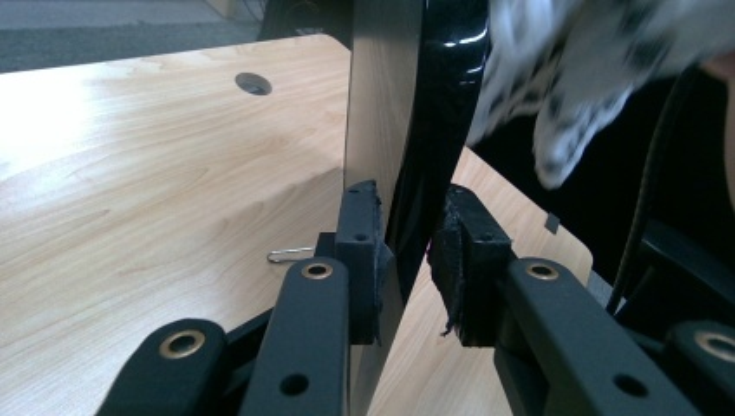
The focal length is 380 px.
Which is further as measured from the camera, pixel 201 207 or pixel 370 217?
pixel 201 207

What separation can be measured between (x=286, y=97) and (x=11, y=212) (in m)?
0.323

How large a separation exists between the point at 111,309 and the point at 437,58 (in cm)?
29.7

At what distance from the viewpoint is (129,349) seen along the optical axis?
0.257 m

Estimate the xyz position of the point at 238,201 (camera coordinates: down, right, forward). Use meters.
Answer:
(-0.006, -0.128, 0.373)

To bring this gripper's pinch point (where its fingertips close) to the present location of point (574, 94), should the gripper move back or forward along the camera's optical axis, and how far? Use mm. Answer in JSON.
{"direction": "forward", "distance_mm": 57}

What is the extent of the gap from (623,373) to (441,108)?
51mm

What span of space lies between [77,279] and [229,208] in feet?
0.431

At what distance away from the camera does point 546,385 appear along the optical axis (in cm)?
6.8

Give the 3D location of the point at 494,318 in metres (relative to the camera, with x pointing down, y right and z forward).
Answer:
(0.024, 0.028, 0.083)

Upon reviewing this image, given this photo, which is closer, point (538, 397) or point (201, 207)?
point (538, 397)

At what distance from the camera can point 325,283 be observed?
71mm

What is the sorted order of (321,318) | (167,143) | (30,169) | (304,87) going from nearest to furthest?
1. (321,318)
2. (30,169)
3. (167,143)
4. (304,87)

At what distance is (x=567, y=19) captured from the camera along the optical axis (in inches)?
5.55

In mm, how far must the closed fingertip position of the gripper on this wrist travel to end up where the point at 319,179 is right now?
337

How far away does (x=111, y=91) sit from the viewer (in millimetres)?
397

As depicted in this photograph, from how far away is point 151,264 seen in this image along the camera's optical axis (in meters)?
0.300

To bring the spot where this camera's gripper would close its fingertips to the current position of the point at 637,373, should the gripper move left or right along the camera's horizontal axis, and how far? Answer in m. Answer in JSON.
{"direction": "right", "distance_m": 0.027}

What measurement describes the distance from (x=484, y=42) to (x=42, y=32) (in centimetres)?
178.8

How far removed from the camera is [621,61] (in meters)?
0.149

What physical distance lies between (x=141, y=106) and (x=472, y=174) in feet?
1.476

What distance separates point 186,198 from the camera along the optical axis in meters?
0.351

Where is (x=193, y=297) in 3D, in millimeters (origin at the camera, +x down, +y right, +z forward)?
(71, -138, 297)

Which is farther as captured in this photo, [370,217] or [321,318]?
[370,217]

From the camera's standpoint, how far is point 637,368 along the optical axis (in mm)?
52

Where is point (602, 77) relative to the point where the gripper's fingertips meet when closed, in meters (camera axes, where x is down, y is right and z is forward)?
(-0.057, 0.089, 0.045)

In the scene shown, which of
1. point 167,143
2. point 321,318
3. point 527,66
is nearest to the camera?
point 321,318
